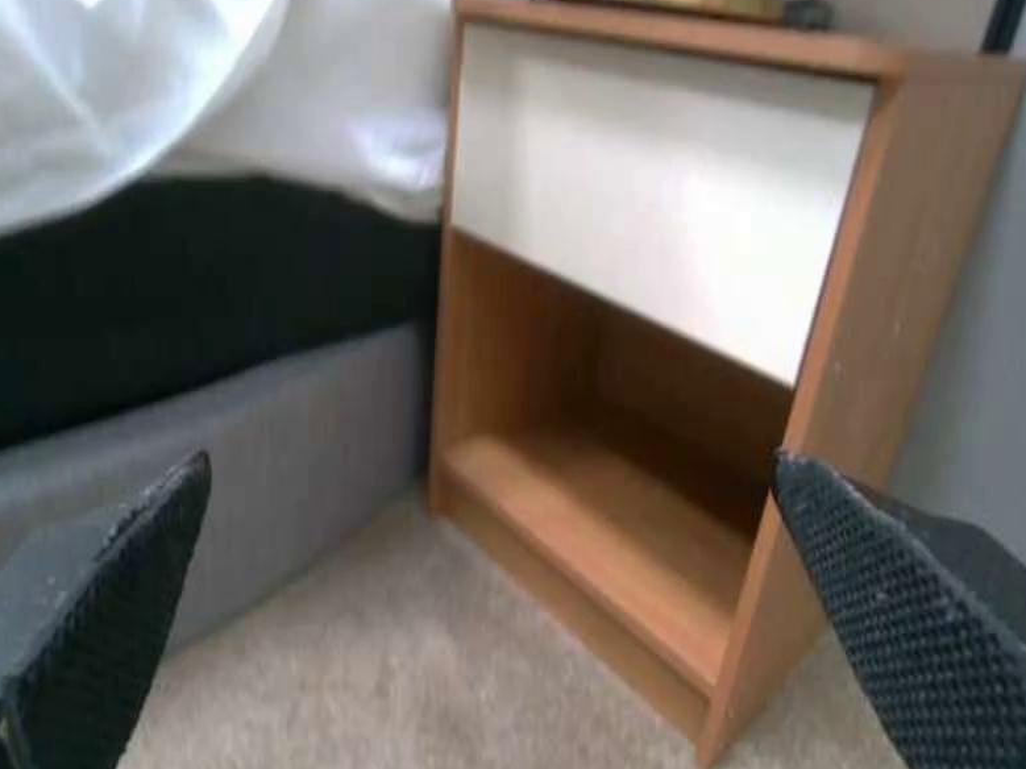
the wooden nightstand at (x=709, y=221) - width	49.1 centimeters
estimated depth of the wooden nightstand at (x=709, y=221)	47.5 centimeters
